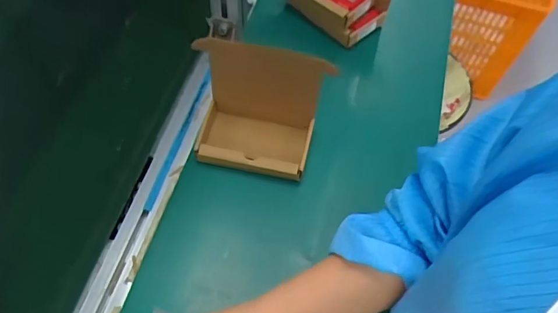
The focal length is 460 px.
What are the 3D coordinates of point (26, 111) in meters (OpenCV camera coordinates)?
(-0.396, -0.070, 0.715)

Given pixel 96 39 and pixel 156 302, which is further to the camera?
pixel 96 39

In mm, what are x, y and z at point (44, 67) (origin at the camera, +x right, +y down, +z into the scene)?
(-364, -138, 708)

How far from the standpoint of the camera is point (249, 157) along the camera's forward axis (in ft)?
1.812

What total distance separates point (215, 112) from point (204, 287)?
8.79 inches

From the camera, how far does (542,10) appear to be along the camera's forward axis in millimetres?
1476

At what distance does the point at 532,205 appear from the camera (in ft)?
0.826

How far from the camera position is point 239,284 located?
501 mm

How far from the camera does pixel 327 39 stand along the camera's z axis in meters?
0.703

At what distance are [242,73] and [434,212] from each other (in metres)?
0.290

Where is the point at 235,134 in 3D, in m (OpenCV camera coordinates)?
(-0.056, -0.028, 0.582)

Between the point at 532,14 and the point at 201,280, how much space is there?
4.881 ft

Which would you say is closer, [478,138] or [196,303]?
[478,138]

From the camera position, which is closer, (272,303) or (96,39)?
(272,303)

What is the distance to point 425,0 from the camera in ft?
2.196

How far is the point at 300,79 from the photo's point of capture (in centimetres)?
54.0

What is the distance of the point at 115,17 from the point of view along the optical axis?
724 mm

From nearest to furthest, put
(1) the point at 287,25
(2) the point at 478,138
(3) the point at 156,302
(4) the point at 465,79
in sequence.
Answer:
(2) the point at 478,138 → (3) the point at 156,302 → (1) the point at 287,25 → (4) the point at 465,79

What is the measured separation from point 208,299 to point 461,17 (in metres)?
1.464

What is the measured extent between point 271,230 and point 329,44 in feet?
1.062

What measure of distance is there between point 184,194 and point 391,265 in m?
0.275

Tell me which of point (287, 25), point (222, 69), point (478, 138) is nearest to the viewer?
point (478, 138)

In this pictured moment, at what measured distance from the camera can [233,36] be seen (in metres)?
0.664
